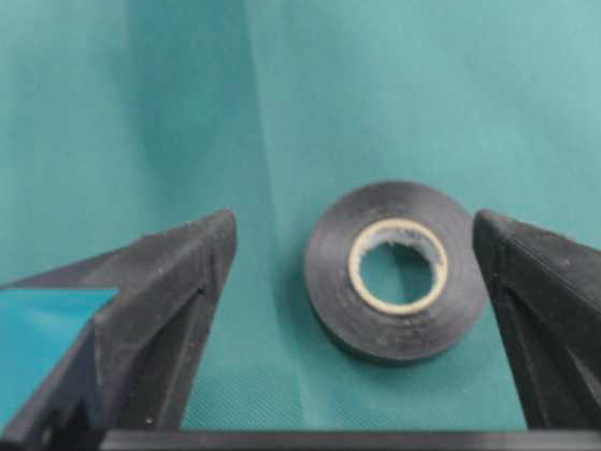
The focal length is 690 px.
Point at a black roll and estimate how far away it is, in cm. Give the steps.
Pixel: (334, 278)
Edge pixels: (376, 183), (409, 361)
Apparent size = sqrt((409 - 376)^2 + (361 - 183)^2) = 181 px
Physical size ≈ 7.0 cm
Distance = focal length * physical size / apparent size = 690 * 7.0 / 181 = 26.7 cm
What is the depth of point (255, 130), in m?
0.287
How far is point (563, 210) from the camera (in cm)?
28.4
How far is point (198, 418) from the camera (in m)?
0.247
